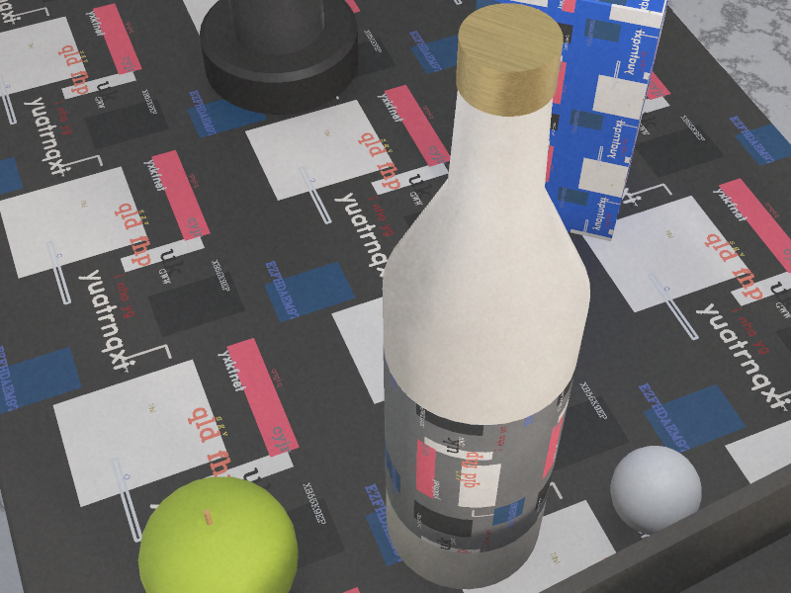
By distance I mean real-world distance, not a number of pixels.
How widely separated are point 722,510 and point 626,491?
0.060m

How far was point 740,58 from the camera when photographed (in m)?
1.676

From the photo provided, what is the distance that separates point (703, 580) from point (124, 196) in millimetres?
400

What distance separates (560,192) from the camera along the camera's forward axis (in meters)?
0.654

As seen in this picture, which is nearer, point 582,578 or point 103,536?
point 582,578

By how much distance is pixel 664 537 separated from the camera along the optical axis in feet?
1.566

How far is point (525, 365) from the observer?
0.396 metres

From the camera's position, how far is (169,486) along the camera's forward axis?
0.576 meters

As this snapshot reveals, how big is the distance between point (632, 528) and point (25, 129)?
1.478 feet

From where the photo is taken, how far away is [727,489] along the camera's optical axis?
0.574 meters

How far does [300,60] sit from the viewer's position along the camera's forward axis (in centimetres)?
72.0

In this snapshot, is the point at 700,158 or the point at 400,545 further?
the point at 700,158

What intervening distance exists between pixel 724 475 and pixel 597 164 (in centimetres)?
18.0

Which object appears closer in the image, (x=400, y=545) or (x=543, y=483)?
(x=543, y=483)

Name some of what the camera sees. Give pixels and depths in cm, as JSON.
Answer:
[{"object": "ball", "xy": [655, 488], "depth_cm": 53.0}]

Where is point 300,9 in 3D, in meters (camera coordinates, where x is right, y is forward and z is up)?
(-0.059, 0.702, 0.176)

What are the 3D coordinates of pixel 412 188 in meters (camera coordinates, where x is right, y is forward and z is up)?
(0.011, 0.700, 0.066)

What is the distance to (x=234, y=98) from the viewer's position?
0.734 meters
